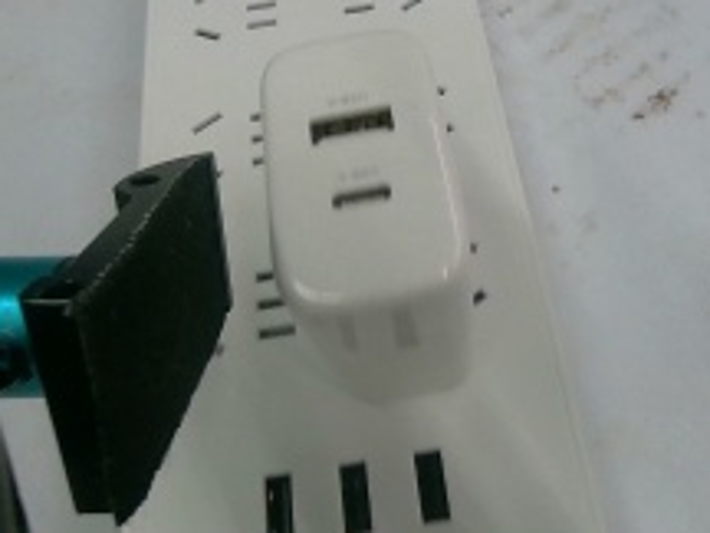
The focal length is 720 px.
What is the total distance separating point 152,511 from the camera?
13.6 centimetres

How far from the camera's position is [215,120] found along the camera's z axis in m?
0.174

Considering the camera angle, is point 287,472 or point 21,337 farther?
point 287,472

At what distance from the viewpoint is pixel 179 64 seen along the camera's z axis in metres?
0.181

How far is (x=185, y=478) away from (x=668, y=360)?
0.357ft

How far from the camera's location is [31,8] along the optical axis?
0.239 metres

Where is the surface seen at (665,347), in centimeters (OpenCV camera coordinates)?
(7.4, 1.9, 16.4)

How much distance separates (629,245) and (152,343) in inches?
5.07

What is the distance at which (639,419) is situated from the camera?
0.519 feet

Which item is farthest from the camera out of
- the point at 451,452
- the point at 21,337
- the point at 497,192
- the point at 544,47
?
the point at 544,47

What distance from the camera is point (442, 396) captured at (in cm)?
13.7

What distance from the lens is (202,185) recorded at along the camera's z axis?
10.5 cm

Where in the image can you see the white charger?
(366, 208)

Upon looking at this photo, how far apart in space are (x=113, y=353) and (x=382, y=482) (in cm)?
6.7

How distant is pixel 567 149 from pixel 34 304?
15.1 cm

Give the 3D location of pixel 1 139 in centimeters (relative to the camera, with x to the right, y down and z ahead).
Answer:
(-10.3, -3.7, 21.7)

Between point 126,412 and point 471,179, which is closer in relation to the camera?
point 126,412

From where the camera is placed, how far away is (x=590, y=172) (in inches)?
7.31
